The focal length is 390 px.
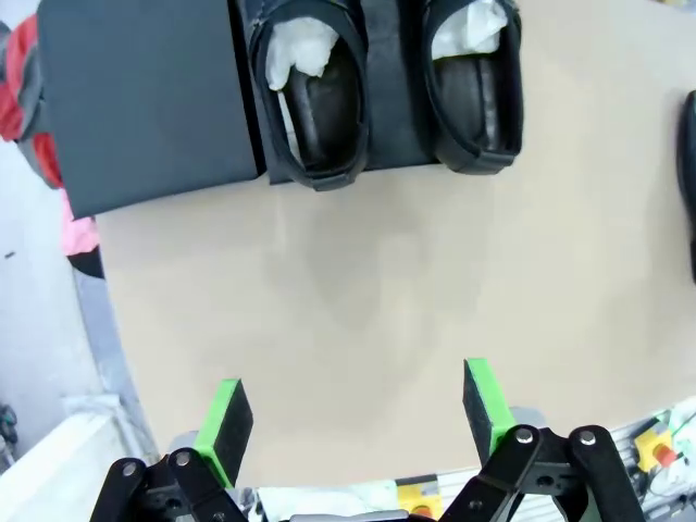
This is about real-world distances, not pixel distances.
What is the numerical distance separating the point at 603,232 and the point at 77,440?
1.805m

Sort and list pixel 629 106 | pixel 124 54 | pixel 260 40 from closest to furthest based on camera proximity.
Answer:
pixel 260 40
pixel 124 54
pixel 629 106

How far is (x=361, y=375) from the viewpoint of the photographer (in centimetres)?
43.2

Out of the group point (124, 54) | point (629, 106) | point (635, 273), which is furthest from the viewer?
point (635, 273)

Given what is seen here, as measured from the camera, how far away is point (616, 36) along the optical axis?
350 mm

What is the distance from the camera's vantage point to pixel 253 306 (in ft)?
1.376

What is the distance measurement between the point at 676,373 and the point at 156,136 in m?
0.730

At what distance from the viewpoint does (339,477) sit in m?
0.460

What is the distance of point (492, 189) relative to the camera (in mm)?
391

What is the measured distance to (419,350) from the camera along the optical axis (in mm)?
425

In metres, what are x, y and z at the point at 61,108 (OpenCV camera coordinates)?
(-0.296, -0.164, 0.302)

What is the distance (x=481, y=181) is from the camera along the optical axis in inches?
15.35

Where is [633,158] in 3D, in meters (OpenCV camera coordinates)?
(0.343, -0.133, 0.378)

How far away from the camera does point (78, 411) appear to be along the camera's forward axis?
1.476m

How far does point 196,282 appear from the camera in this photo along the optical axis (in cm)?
41.6

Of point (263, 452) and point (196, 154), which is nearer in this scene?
point (196, 154)

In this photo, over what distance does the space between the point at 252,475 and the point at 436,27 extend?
0.527m

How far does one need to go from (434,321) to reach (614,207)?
0.848ft

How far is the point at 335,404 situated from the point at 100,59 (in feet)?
1.471

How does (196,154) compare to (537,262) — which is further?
(537,262)

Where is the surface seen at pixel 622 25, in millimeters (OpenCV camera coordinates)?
(348, -310, 346)

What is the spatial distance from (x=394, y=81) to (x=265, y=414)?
15.23 inches
